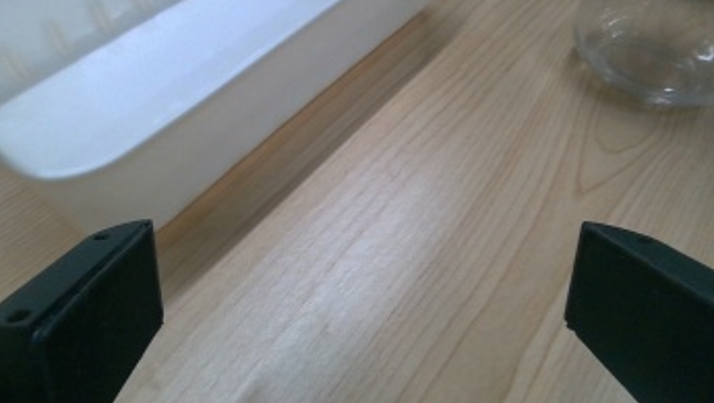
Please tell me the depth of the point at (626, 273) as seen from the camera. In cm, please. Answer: ~8.0 cm
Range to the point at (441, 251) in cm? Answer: ~16.7 cm
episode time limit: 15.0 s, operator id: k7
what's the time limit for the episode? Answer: 15.0 s
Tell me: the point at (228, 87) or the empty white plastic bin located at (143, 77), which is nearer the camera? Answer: The point at (228, 87)
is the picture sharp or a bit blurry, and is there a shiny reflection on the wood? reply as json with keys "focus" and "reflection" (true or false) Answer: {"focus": "a bit blurry", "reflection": true}
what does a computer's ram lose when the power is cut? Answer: the data stored in it
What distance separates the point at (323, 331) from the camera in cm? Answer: ~14.7 cm
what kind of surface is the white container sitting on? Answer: a light wood-grain surface
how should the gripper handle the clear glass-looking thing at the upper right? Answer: gently, with a light grip
